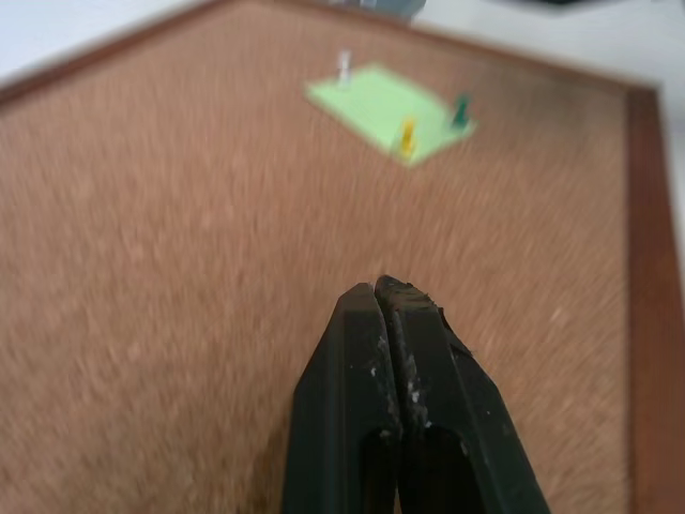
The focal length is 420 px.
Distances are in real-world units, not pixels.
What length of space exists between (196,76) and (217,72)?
12 mm

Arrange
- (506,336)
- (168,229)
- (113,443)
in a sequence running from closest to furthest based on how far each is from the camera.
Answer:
(113,443)
(506,336)
(168,229)

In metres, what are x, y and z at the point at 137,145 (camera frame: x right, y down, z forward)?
(-0.087, -0.050, 0.179)

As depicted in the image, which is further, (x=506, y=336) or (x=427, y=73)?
(x=427, y=73)

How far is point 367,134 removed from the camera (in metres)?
0.196

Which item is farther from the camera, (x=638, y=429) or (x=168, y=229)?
(x=168, y=229)

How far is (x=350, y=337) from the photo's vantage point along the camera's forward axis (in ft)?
0.230

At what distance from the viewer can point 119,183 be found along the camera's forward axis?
6.32 inches

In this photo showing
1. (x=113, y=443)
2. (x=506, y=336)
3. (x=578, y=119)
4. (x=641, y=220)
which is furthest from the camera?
(x=578, y=119)

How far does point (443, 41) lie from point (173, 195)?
22.2 cm

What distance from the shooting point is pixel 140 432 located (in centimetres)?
9.8

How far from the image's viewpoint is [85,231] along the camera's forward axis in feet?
0.468

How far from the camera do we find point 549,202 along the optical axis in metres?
0.171

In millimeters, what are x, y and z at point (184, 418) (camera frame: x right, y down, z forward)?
(-38, 38, 101)

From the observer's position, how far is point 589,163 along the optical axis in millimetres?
193

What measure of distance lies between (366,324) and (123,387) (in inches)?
2.80

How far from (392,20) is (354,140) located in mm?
164

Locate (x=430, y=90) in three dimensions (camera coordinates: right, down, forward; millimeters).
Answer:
(49, -94, 232)

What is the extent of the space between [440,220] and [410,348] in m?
0.101

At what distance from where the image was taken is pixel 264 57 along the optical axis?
24.6 cm

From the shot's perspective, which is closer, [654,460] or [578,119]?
[654,460]

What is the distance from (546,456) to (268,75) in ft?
0.714

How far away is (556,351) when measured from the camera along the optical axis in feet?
0.392
